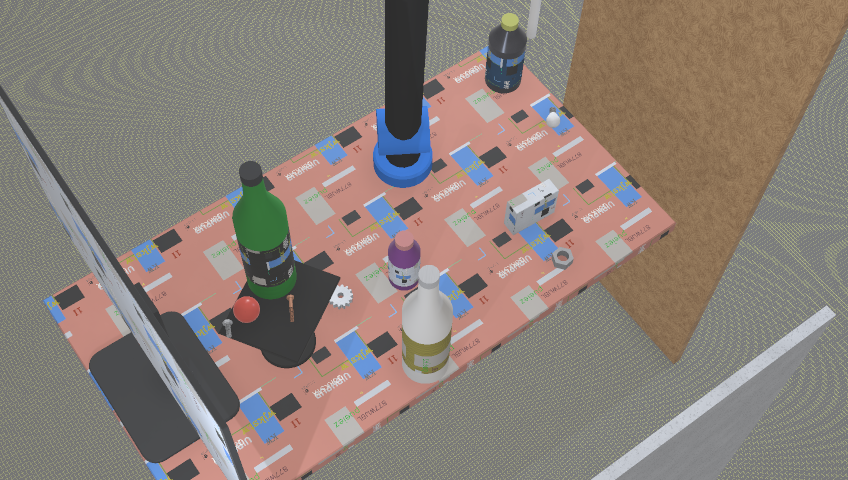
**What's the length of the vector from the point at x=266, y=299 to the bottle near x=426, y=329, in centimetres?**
26 cm

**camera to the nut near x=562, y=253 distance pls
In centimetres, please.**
199 cm

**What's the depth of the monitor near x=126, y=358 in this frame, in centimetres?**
188 cm

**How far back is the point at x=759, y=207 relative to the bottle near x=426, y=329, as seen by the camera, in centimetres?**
139 cm

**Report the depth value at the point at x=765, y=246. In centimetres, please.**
304 cm

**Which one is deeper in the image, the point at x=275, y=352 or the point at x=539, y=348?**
the point at x=539, y=348

